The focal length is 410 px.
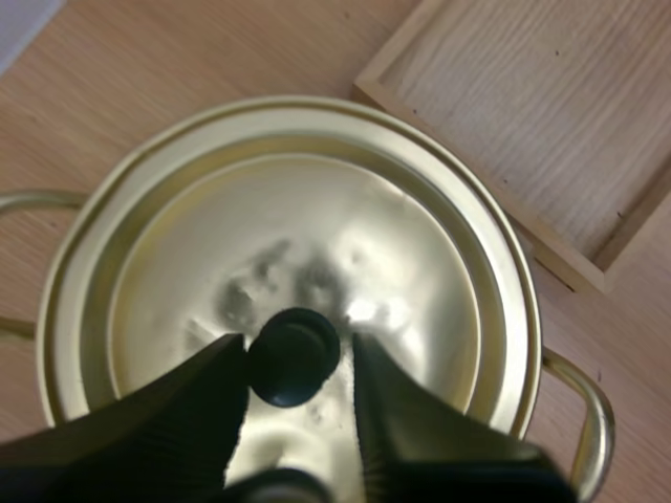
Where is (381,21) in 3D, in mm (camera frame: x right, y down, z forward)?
(21, -123, 217)

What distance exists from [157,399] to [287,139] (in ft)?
0.303

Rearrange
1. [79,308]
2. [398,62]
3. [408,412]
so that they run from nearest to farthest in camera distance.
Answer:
1. [408,412]
2. [79,308]
3. [398,62]

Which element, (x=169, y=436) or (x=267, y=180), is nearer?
(x=169, y=436)

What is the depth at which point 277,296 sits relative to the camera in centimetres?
14.7

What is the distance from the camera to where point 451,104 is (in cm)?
21.0

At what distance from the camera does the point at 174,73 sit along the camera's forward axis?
0.697 feet

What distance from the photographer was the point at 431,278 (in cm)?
14.5

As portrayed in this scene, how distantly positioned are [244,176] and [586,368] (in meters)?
0.206

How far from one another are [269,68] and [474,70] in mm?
107

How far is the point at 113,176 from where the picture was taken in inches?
5.38

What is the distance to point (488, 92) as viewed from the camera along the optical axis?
21.1 cm

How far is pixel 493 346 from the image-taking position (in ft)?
0.476

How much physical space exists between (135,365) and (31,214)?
125 millimetres

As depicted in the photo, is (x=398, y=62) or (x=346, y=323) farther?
(x=398, y=62)

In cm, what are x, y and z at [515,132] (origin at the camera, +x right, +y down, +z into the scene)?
(9.0, -6.1, 21.1)

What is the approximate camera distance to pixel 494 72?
21.1 cm

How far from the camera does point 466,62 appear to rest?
21.0 cm

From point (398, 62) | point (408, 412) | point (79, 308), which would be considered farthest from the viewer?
point (398, 62)

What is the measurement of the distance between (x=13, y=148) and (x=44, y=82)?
38 mm

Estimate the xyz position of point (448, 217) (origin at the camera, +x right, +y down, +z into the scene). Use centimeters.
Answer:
(3.7, -1.2, 14.4)

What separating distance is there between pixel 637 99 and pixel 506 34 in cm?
7.8

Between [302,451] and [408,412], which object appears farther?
[302,451]
